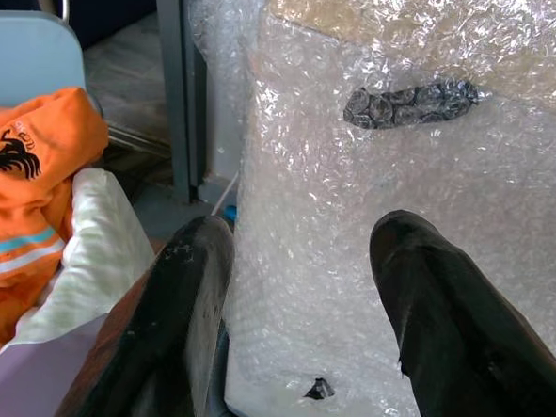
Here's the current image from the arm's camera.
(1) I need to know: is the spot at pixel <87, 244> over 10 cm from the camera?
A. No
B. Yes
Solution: B
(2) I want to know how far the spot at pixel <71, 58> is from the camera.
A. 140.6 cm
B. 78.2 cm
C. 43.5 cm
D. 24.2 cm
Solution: C
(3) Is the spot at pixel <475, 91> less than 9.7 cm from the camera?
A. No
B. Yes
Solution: A
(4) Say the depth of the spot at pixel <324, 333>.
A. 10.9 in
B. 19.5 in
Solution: A
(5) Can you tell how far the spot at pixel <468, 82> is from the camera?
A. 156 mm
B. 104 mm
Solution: A
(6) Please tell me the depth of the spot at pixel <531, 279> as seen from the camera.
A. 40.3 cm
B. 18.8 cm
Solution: B
